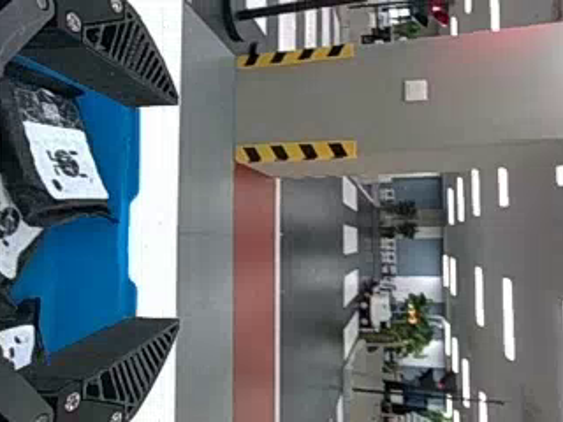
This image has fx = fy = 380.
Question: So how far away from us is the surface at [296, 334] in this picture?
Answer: roughly 3790 mm

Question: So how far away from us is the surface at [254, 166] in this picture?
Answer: roughly 2653 mm

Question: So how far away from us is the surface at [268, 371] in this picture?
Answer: roughly 3012 mm

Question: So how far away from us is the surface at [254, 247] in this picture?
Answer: roughly 2805 mm

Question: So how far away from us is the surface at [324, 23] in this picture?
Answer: roughly 5408 mm

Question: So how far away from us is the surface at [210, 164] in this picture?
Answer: roughly 2226 mm

